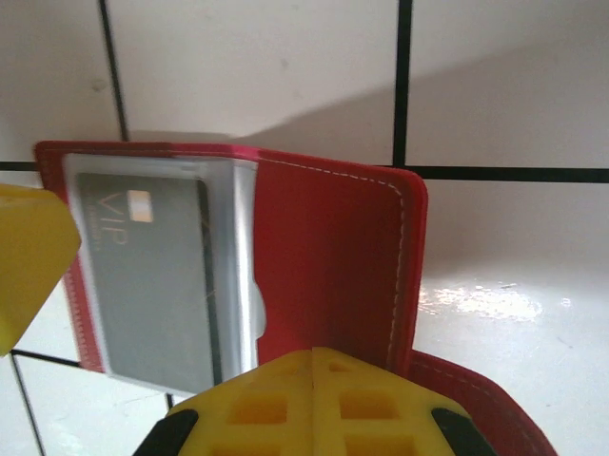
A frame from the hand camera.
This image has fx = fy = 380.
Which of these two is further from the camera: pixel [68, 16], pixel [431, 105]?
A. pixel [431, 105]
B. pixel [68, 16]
B
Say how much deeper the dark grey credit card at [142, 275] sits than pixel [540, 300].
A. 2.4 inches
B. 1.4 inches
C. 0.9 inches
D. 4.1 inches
C
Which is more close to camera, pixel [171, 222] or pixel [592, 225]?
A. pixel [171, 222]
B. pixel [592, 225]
B
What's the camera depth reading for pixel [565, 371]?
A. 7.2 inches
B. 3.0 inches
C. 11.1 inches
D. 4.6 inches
D
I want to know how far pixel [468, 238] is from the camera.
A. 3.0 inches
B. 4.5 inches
B
